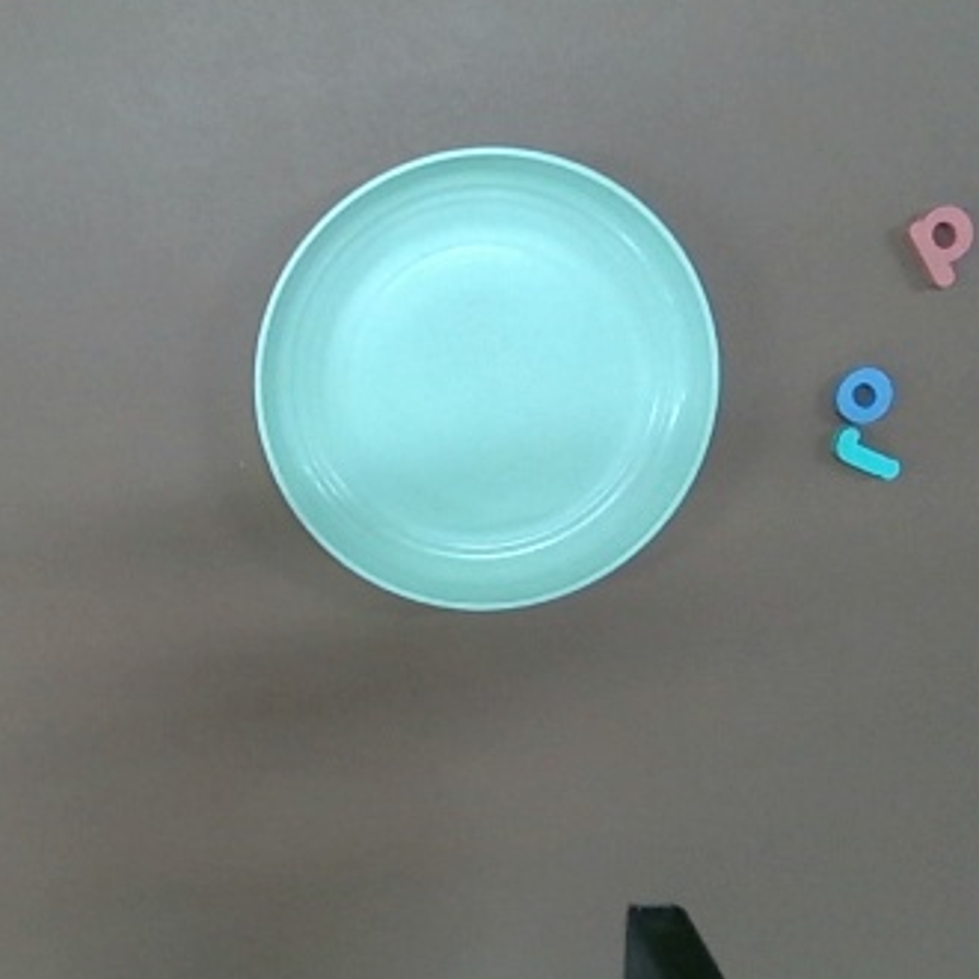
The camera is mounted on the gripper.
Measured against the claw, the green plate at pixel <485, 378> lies right.
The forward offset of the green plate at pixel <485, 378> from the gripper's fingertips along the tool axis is 35.3 centimeters.
